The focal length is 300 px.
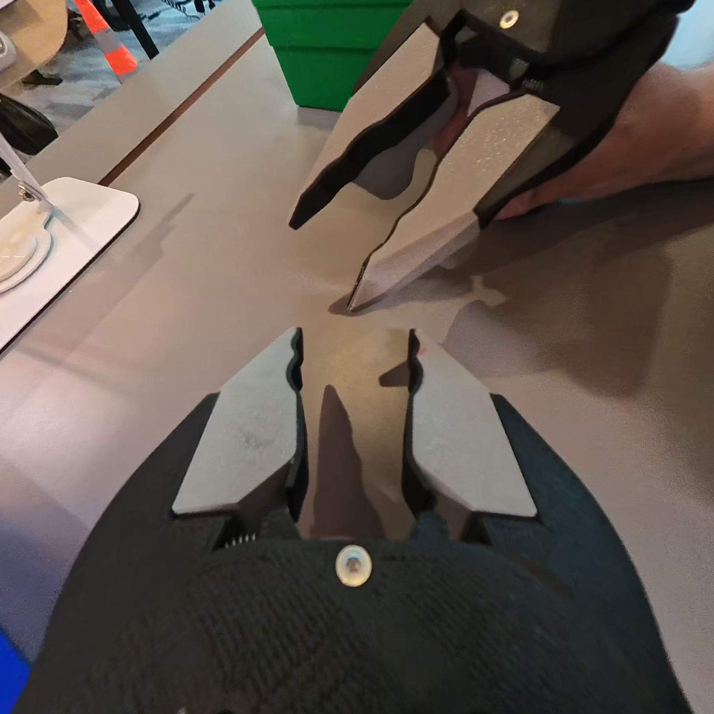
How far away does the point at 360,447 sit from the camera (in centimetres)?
16.1

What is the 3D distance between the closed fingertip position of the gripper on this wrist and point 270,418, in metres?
0.080

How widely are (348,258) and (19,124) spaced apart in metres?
2.200

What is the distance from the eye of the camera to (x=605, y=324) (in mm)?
166

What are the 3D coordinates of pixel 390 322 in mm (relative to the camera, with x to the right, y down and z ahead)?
(21, -22, 191)

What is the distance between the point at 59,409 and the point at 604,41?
0.333 meters

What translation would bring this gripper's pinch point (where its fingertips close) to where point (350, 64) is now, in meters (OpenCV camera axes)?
(-0.005, -0.239, 0.107)

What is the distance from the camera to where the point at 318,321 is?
201 millimetres

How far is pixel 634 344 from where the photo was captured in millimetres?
159

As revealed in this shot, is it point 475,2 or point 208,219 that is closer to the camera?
point 475,2

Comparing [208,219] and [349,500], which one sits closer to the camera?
[349,500]

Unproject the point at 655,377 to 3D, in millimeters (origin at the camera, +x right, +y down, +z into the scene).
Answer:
(150, 10, 150)

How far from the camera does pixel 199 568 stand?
0.049 m

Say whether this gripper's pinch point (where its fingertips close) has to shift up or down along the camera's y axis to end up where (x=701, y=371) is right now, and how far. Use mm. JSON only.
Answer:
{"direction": "down", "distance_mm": 22}

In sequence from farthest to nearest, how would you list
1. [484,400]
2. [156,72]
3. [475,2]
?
[156,72]
[475,2]
[484,400]

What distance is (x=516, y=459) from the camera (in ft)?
0.237

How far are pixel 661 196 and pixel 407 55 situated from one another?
19.0cm

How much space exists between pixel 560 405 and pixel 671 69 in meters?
0.157

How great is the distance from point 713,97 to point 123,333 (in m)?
0.364

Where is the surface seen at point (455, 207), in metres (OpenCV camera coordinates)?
(0.037, -0.056, 0.113)

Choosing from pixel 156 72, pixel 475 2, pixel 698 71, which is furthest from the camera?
pixel 156 72

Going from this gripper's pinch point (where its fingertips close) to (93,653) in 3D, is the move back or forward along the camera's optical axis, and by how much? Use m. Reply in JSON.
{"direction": "back", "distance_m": 0.109}

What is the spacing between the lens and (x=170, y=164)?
32.1 cm

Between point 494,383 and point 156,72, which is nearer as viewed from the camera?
point 494,383

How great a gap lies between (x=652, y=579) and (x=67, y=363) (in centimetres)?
35.9

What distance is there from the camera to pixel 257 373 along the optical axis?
100 millimetres

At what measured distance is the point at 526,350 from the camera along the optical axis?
0.168 m
